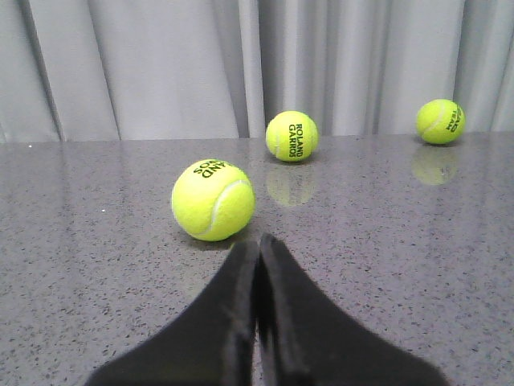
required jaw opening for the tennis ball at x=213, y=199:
6.8 cm
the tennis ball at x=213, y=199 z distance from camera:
30.2 cm
